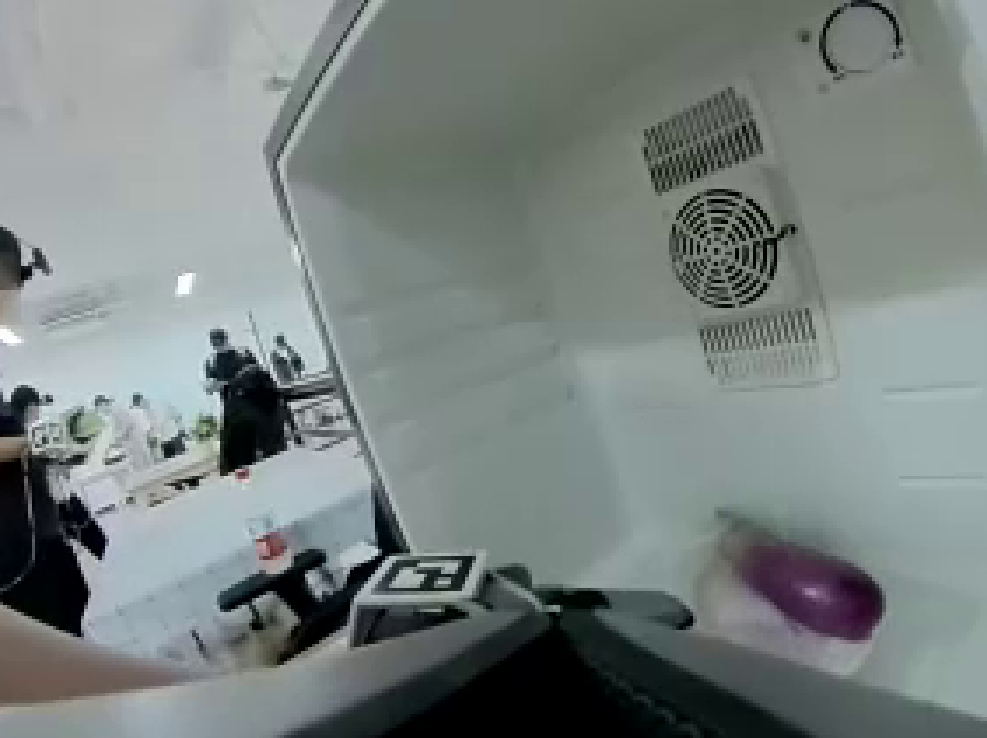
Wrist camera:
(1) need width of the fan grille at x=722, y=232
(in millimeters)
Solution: 80 millimeters
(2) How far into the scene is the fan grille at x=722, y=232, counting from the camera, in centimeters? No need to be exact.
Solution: 35 centimeters
